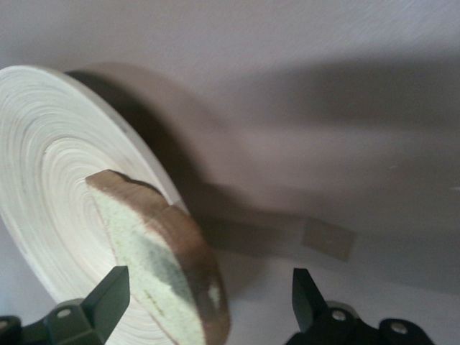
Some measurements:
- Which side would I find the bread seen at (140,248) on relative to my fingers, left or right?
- left
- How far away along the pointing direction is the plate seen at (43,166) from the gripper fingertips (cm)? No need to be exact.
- around 13 cm
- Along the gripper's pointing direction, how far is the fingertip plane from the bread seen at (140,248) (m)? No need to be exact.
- around 0.01 m
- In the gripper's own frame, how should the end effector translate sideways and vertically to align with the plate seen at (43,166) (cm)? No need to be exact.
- 18 cm to the left, 5 cm up
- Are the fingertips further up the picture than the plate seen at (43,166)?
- no
